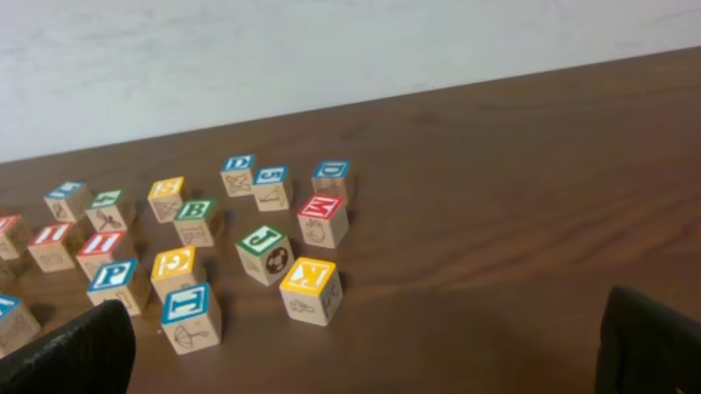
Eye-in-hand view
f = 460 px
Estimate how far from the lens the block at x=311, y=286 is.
About 30.0 cm.

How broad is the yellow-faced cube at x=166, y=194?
Approximately 3.2 cm.

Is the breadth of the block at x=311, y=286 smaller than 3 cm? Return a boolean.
False

